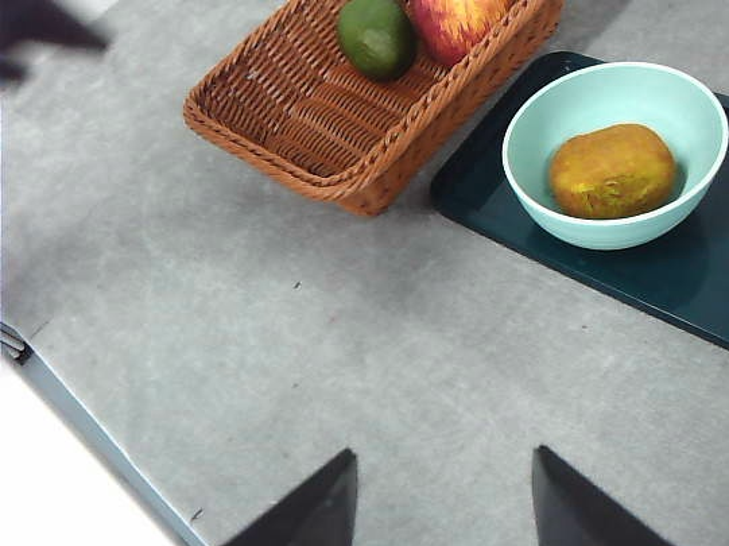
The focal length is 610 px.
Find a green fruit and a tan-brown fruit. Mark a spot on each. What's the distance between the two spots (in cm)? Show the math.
Green fruit: pixel (375, 35), depth ≈ 45.1 cm
Tan-brown fruit: pixel (613, 170), depth ≈ 34.0 cm
Gap in the image plane ≈ 19.3 cm
Depth gap = 45.1 − 34.0 = 11.1 cm
Distance = √(gap in the image plane² + depth gap²) = √(19.3² + 11.1²) = 22.3 cm
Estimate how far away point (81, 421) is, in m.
0.413
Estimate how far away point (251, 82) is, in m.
0.483
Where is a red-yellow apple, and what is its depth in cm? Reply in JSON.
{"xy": [452, 20], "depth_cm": 42.1}
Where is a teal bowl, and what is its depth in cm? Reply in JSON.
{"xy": [593, 95], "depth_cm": 37.6}
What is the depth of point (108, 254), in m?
0.486
